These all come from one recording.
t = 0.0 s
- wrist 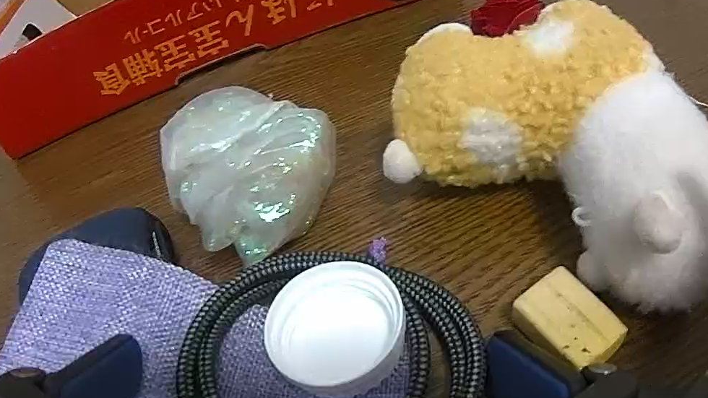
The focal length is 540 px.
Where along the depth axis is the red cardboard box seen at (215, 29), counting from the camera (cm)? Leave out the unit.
30.7

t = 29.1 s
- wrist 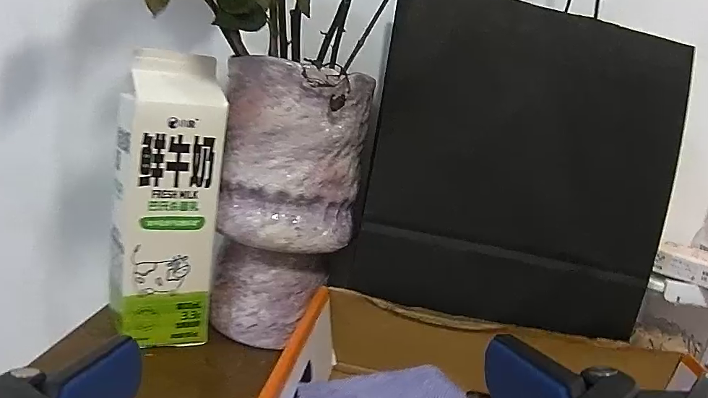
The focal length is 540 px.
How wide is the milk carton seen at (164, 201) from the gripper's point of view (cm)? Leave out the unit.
8.0

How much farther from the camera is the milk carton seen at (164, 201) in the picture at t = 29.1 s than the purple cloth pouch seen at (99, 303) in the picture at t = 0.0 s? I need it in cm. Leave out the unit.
22.4

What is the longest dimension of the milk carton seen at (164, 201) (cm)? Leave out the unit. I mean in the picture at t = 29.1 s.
23.6

